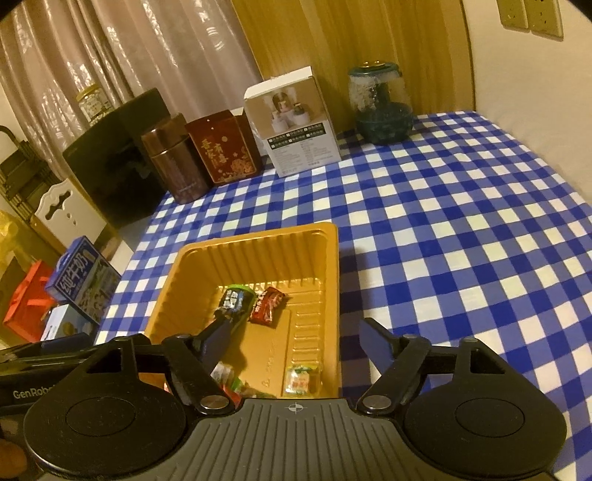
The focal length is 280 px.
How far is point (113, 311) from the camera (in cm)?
41.9
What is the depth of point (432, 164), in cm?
43.1
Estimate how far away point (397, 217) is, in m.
0.372
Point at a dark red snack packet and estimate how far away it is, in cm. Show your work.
Position in the image: (270, 299)
Opposite edges: (258, 323), (275, 288)
Apparent size = √((275 - 258)² + (323 - 288)²) = 39 px
Physical size ≈ 4.8 cm
Depth = focal length × physical size / apparent size = 280 × 4.8 / 39 = 34.5 cm
